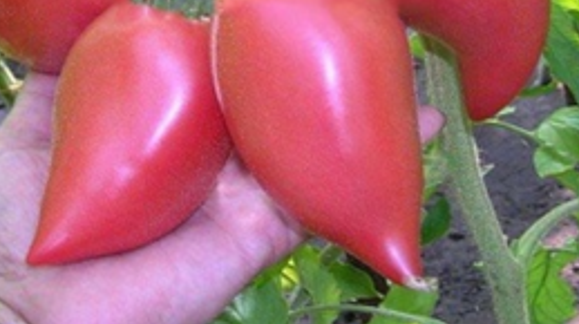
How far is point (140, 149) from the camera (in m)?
0.615
